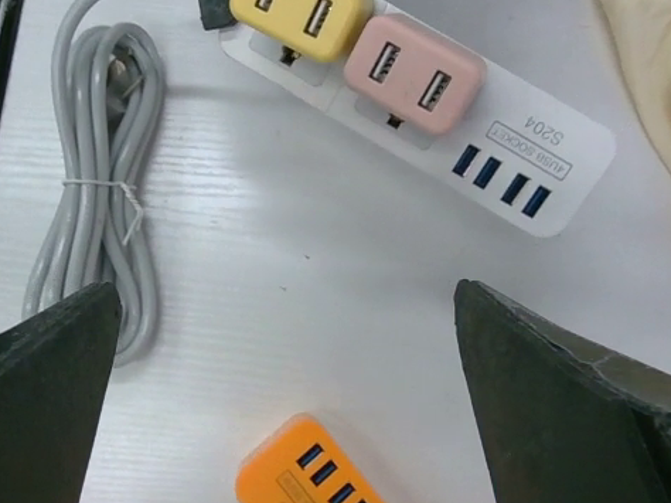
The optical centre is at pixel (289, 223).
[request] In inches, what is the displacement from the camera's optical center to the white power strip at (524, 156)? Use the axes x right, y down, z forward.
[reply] 3.5, -1.0, 9.0
